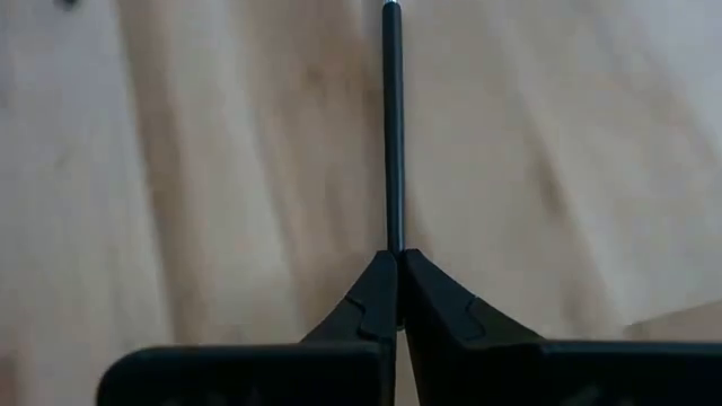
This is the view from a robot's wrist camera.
Input: Checking: how far is the thin dark handle seen at <393, 125> from my camera right now? [inches] Digits only.
Output: 3.2
Input: Measure how far pixel <637, 301> and the thin dark handle seen at <393, 125> are from each other. [inches] Digits only.
Output: 2.5
Input: From this vantage point, how far off is pixel <558, 206>? [inches] Digits only.
Output: 3.0
Input: distance camera pixel <310, 65>
[inches] Digits only.
Output: 3.3
Input: Can you tell how far pixel <637, 301> is from the camera? [inches] Digits only.
Output: 2.9
Input: Compute the norm of the vector from pixel <106, 211> to pixel <558, 206>. [inches] Digits only.
Output: 4.1
